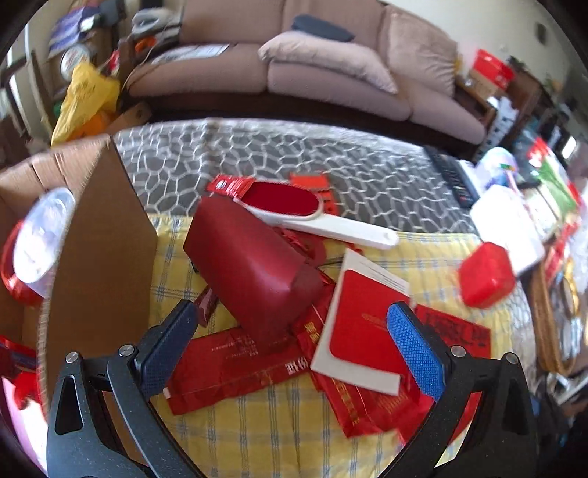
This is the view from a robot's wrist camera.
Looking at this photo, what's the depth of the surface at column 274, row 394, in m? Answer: Roughly 0.171 m from the viewpoint.
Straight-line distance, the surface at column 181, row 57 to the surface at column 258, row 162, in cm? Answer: Approximately 81.0 cm.
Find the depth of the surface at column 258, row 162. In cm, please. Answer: 33.6 cm, roughly.
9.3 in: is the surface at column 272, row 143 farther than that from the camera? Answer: yep
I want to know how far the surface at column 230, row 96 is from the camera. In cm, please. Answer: Estimated at 74.7 cm.
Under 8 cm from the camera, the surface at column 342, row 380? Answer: nope
